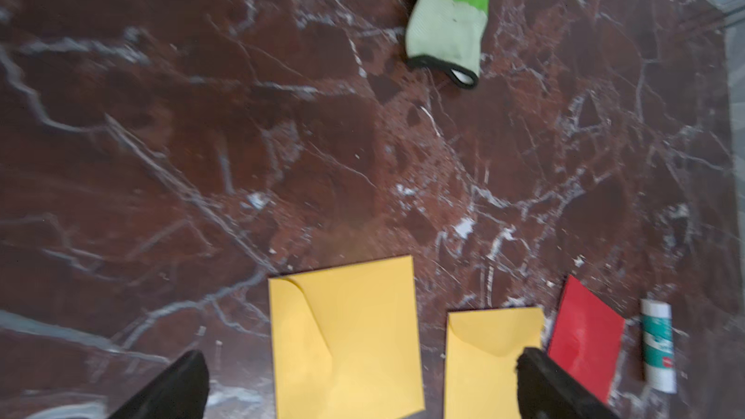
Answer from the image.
In a straight line, how far is the pale cylindrical glue stick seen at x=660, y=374 from the fingertips? 44.4cm
In a straight line, how far is the red card from the fingertips? 33.7cm
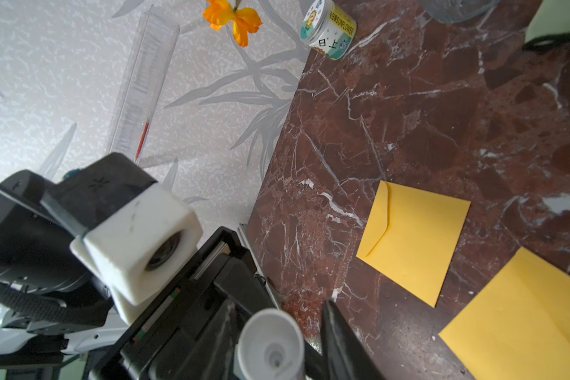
In a straight line, how far is the yellow envelope seen at x=409, y=241 from the fingertips? 24.2cm
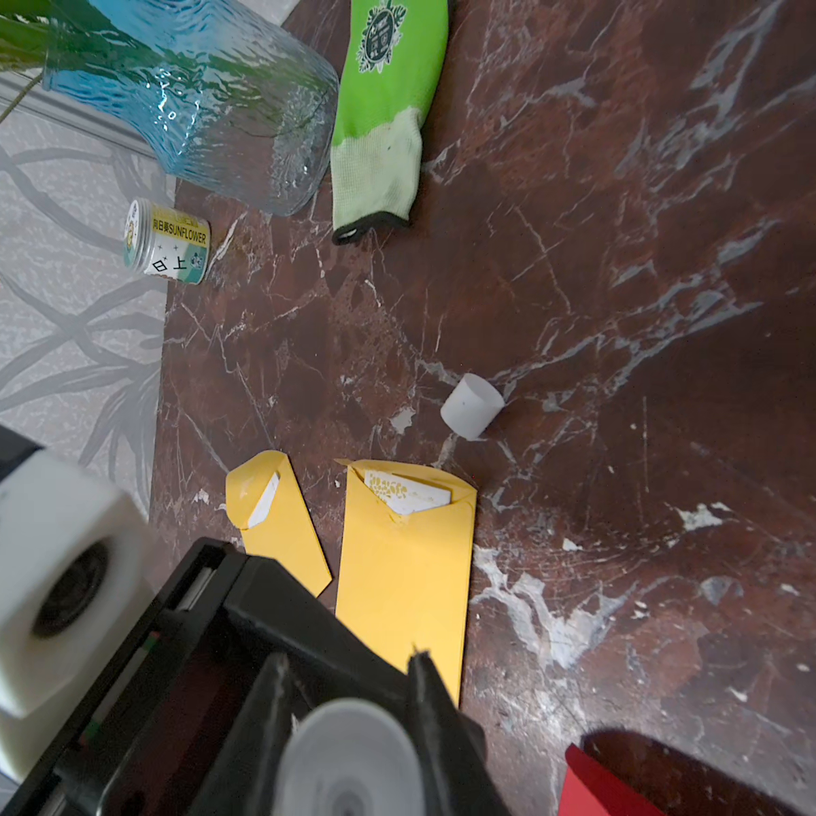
In a straight line, how far is the mustard-yellow paper envelope seen at x=403, y=573 from the fingertips? 19.1cm
